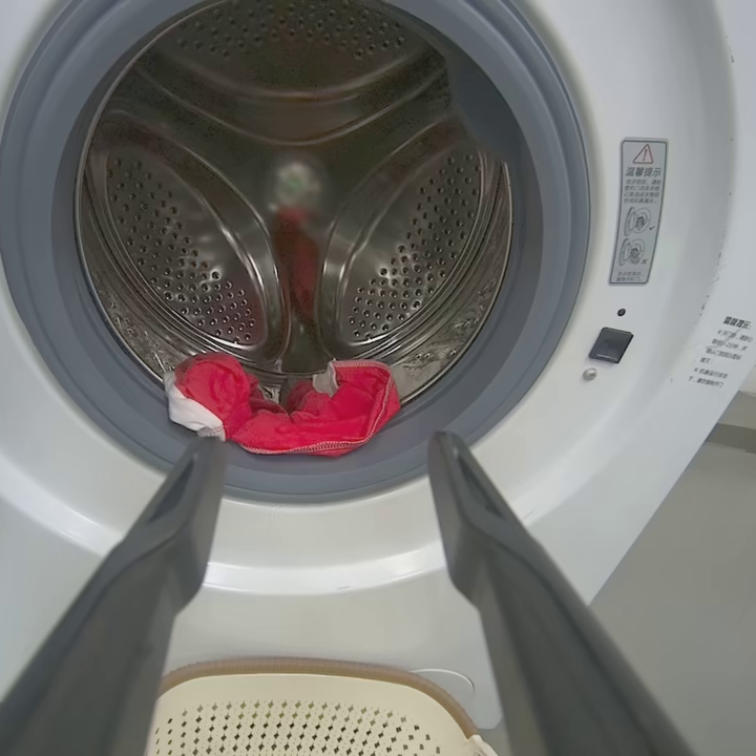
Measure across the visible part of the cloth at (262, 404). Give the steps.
Real size ≈ 17.5 cm
Endpoints: (168, 400), (397, 411)
Size in the image = sqrt((397 - 168)^2 + (411 - 400)^2) = 229 px
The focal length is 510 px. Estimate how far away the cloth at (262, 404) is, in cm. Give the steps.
Depth = focal length * real size / size in the image = 510 * 17.5 / 229 = 39.0 cm
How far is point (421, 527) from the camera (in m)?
0.404
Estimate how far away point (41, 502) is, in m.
0.356
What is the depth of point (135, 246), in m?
0.640
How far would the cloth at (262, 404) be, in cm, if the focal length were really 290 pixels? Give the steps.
Depth = focal length * real size / size in the image = 290 * 17.5 / 229 = 22.2 cm
